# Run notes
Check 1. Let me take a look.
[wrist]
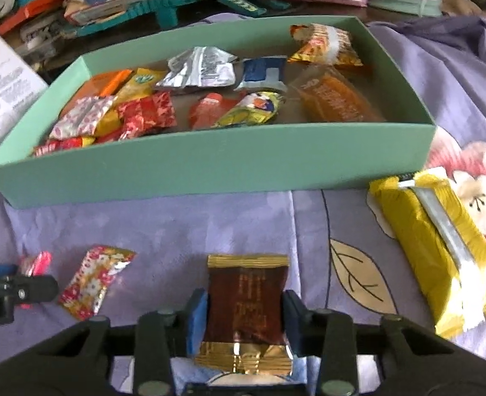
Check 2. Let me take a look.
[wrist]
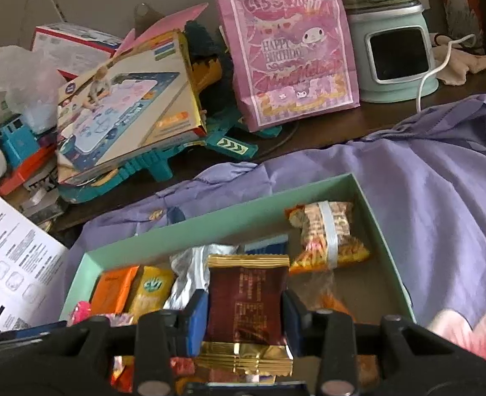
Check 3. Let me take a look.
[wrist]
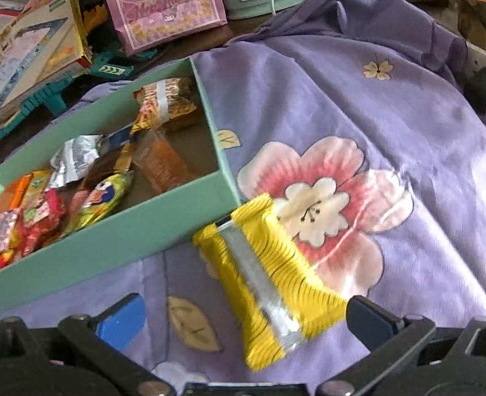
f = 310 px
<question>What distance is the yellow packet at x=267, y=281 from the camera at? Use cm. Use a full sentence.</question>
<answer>The camera is separated from the yellow packet at x=267, y=281 by 18.8 centimeters.</answer>
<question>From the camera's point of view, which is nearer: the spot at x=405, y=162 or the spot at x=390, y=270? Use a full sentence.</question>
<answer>Looking at the spot at x=405, y=162 and the spot at x=390, y=270, the camera sits closer to the spot at x=390, y=270.</answer>
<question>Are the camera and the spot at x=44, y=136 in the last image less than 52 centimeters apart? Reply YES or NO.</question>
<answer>YES.</answer>
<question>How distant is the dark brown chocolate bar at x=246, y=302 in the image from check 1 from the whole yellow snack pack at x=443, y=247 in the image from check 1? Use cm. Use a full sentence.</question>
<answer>The whole yellow snack pack at x=443, y=247 in the image from check 1 and the dark brown chocolate bar at x=246, y=302 in the image from check 1 sit about 11.7 centimeters from each other.</answer>
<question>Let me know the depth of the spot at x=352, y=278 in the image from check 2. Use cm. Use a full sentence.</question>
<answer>The spot at x=352, y=278 in the image from check 2 appears at a camera distance of 29.1 centimeters.</answer>
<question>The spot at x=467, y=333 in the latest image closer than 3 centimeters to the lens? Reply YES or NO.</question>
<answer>NO.</answer>
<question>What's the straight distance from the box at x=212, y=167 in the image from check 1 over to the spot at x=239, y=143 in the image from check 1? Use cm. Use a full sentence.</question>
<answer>In the real scene, the box at x=212, y=167 in the image from check 1 and the spot at x=239, y=143 in the image from check 1 are separated by 2.8 centimeters, point to point.</answer>
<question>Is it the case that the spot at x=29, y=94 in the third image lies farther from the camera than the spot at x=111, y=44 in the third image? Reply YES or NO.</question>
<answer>NO.</answer>
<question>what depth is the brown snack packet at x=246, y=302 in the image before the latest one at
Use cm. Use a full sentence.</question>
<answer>From where the picture was taken, the brown snack packet at x=246, y=302 in the image before the latest one is about 14.3 centimeters away.</answer>
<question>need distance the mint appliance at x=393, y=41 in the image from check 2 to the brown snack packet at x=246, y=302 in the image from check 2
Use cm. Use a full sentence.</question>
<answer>A string stretched from the mint appliance at x=393, y=41 in the image from check 2 to the brown snack packet at x=246, y=302 in the image from check 2 would measure 50.9 centimeters.</answer>
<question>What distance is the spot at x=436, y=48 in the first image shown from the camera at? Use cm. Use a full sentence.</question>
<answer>The spot at x=436, y=48 in the first image shown sits 36.8 centimeters from the camera.</answer>
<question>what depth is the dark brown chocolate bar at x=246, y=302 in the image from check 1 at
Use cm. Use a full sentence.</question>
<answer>The dark brown chocolate bar at x=246, y=302 in the image from check 1 sits 14.4 centimeters from the camera.</answer>
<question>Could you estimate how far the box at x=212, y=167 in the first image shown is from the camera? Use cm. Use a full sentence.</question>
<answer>The camera sees the box at x=212, y=167 in the first image shown at a depth of 21.4 centimeters.</answer>
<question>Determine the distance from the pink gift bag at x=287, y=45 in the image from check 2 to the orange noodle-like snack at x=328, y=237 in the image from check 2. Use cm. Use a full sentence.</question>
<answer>The distance from the pink gift bag at x=287, y=45 in the image from check 2 to the orange noodle-like snack at x=328, y=237 in the image from check 2 is 30.9 centimeters.</answer>
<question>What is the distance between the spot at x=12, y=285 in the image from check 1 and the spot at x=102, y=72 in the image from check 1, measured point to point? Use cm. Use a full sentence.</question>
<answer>The 3D distance between the spot at x=12, y=285 in the image from check 1 and the spot at x=102, y=72 in the image from check 1 comes to 35.7 centimeters.</answer>
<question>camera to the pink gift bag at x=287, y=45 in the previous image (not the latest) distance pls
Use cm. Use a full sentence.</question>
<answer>The camera depth at the pink gift bag at x=287, y=45 in the previous image (not the latest) is 43.5 centimeters.</answer>
